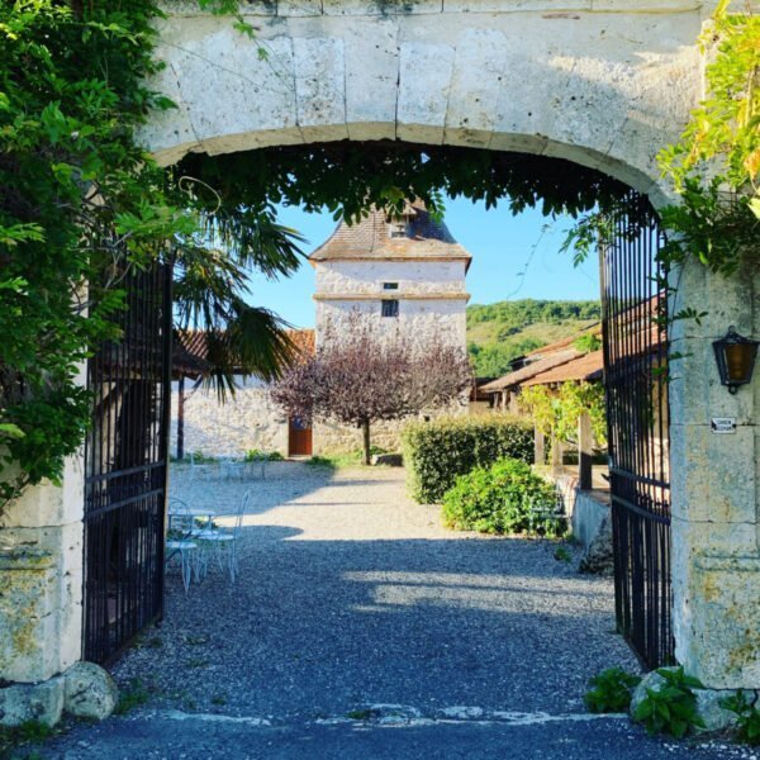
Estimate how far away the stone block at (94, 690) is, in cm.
341.2
